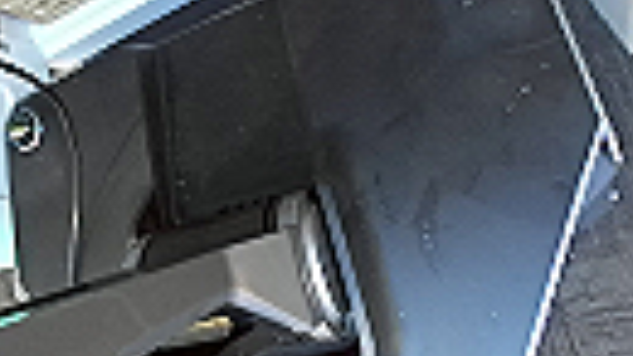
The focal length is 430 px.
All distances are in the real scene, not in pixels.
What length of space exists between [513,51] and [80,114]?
19.09 inches

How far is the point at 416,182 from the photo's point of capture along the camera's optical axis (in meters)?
0.40

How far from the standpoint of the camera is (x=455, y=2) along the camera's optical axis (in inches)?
15.99

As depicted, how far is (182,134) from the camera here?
0.50 metres

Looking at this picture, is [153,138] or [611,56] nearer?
[153,138]

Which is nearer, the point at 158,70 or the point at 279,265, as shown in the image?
the point at 279,265

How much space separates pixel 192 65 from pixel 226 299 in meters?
0.37

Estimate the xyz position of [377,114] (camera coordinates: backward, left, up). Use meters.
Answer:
(-0.413, -0.057, 0.060)

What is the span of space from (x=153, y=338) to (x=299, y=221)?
0.582 feet

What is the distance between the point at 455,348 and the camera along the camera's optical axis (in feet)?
1.22

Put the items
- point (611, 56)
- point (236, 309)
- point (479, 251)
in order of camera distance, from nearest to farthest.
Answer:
1. point (236, 309)
2. point (479, 251)
3. point (611, 56)

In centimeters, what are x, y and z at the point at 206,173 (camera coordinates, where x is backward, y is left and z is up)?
(-48.2, 12.7, 0.6)

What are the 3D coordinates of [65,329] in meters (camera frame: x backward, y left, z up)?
(-0.133, 0.084, -0.051)

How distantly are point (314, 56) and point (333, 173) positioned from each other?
0.405 feet

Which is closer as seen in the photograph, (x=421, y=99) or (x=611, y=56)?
(x=421, y=99)

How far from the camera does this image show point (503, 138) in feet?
1.26

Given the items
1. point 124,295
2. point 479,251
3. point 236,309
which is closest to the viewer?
point 124,295

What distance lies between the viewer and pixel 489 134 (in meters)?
0.39

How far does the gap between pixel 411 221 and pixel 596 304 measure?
0.38 metres

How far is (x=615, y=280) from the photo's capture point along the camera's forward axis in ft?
1.98

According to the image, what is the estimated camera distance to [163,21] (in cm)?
76.5

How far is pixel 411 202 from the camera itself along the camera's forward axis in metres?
0.40

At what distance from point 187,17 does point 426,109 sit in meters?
0.54
